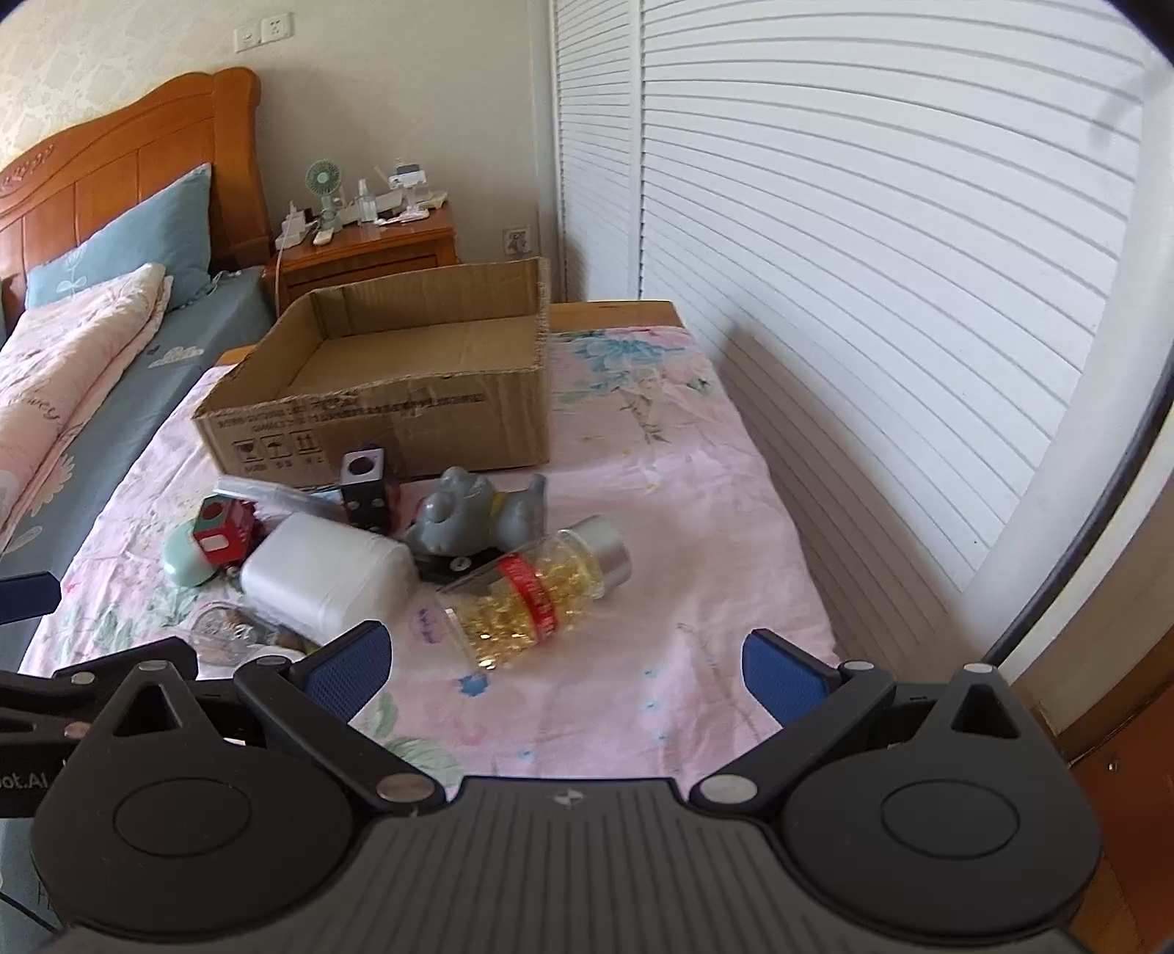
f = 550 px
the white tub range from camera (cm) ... 25.4
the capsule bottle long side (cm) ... 9.4
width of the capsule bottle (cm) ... 4.6
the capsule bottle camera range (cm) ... 24.6
